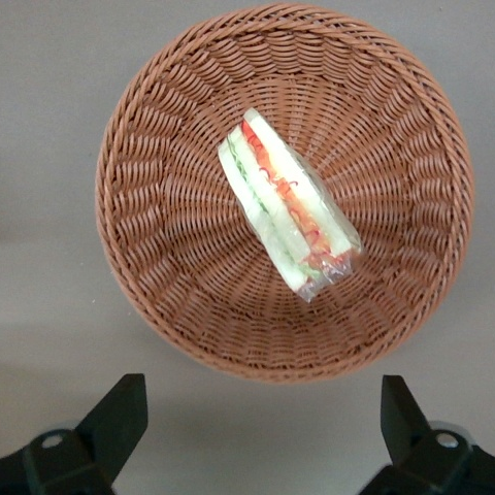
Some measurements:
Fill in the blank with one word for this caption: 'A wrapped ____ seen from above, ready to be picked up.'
Sandwich
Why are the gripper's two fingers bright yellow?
They aren't yellow; they're black.
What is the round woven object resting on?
A plain grey surface
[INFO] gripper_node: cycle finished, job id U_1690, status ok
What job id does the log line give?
U_1690
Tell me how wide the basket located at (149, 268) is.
~0.288 metres
